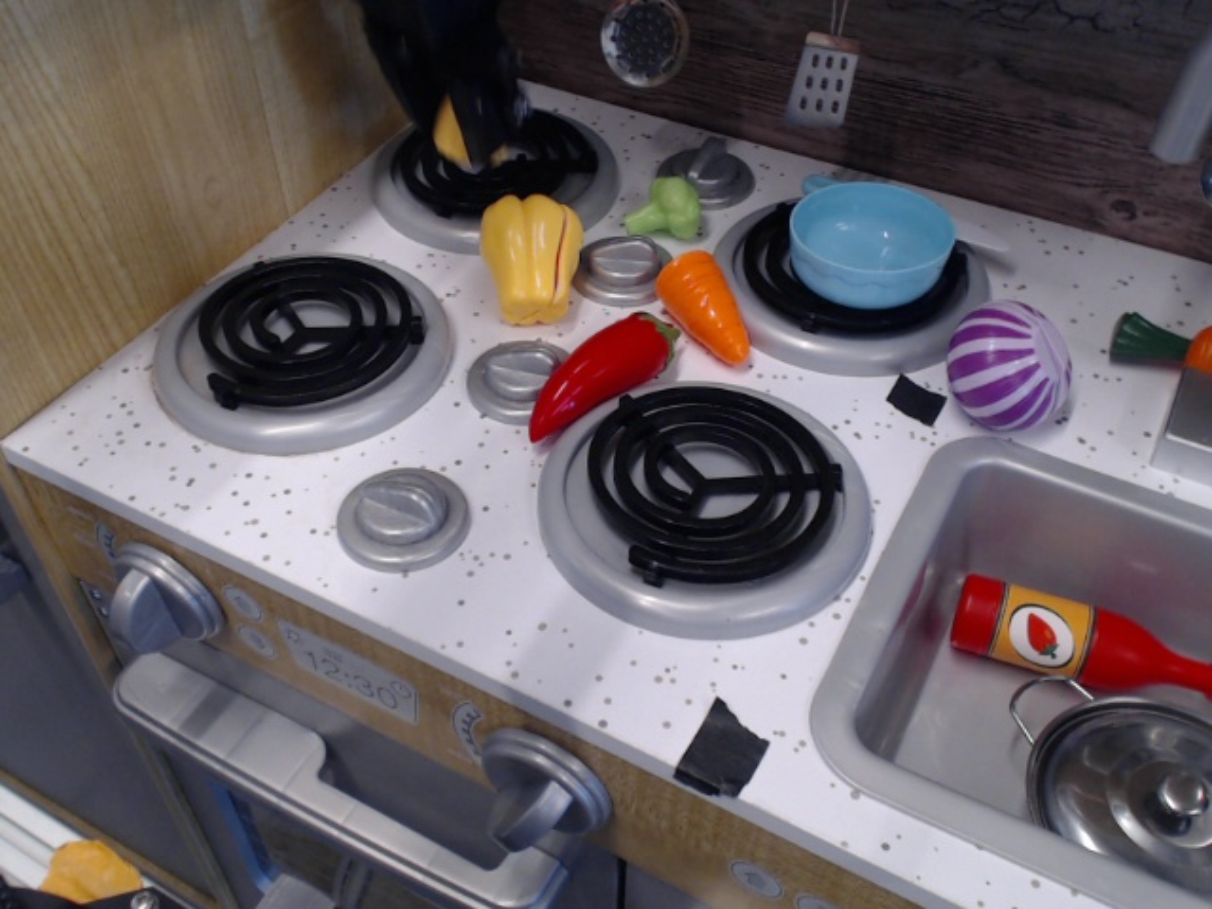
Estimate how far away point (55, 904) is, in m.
0.254
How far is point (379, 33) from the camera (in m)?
0.515
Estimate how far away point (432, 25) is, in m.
0.476
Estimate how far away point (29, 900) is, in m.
0.254
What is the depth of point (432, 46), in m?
0.485
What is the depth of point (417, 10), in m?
0.471
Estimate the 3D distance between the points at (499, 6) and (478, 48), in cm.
2.6
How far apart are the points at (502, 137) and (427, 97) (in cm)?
4.7
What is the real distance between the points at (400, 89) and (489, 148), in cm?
5.4
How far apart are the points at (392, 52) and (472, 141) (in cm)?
5.3
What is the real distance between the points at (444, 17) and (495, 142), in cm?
6.6
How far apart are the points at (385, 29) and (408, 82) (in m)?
0.026
